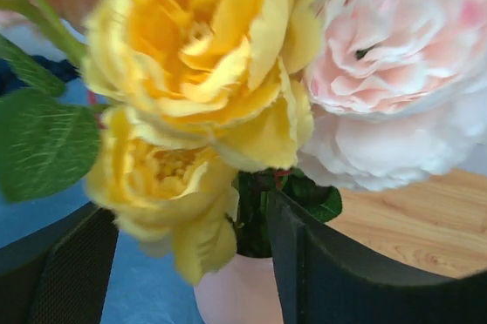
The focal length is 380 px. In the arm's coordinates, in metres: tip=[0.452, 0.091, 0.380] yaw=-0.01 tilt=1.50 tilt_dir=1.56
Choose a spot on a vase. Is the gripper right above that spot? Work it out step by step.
Vase: pixel (235, 321)
Spot straight below the gripper: (194, 199)
Error right in the picture ≈ 0.021 m
Error up in the picture ≈ 0.005 m (measured in the arm's xy plane; from this camera angle, the point appears below the landing spot)
Picture right, in the arm's axes = (cos(yaw), sin(yaw)) = (cos(-0.01), sin(-0.01)) = (1.000, -0.010)
Picture up, in the arm's axes = (-sin(yaw), cos(yaw)) = (0.010, 1.000)
Move = error right * picture right + error up * picture up = 0.021 * (1.000, -0.010) + 0.005 * (0.010, 1.000) = (0.021, 0.005) m
Target = tip + move = (0.452, 0.091) + (0.021, 0.005) = (0.473, 0.096) m
Length of the move = sqrt(0.021^2 + 0.005^2) = 0.022 m
Lined up (within 0.02 m)? 0.022 >= 0.02, so no
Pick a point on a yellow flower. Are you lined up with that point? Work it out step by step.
Yellow flower: pixel (203, 26)
Spot straight below the gripper: (194, 199)
Error right in the picture ≈ 0.008 m
Error up in the picture ≈ -0.008 m (measured in the arm's xy plane; from this camera angle, the point appears above the landing spot)
Picture right, in the arm's axes = (cos(yaw), sin(yaw)) = (cos(-0.01), sin(-0.01)) = (1.000, -0.010)
Picture up, in the arm's axes = (-sin(yaw), cos(yaw)) = (0.010, 1.000)
Move = error right * picture right + error up * picture up = 0.008 * (1.000, -0.010) + (-0.008) * (0.010, 1.000) = (0.008, -0.008) m
Target = tip + move = (0.452, 0.091) + (0.008, -0.008) = (0.460, 0.083) m
Length of the move = sqrt(0.008^2 + (-0.008)^2) = 0.011 m
Lined up (within 0.02 m)? 0.011 < 0.02, so yes
